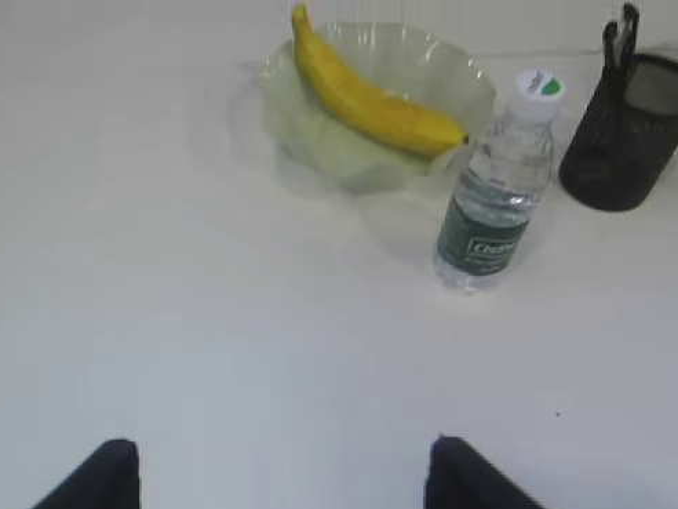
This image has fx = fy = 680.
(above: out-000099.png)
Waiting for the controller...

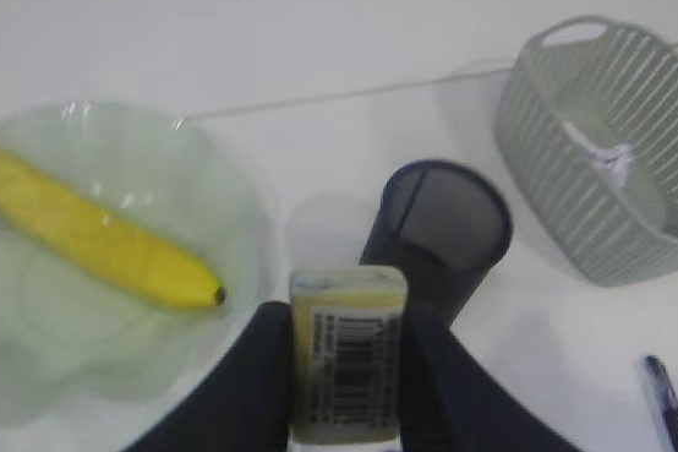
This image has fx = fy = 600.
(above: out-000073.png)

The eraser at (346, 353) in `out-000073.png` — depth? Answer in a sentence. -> From the lens, the eraser at (346, 353) in `out-000073.png` is about 110 millimeters away.
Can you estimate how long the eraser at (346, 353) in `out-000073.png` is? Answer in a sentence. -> The actual length of the eraser at (346, 353) in `out-000073.png` is close to 34 millimeters.
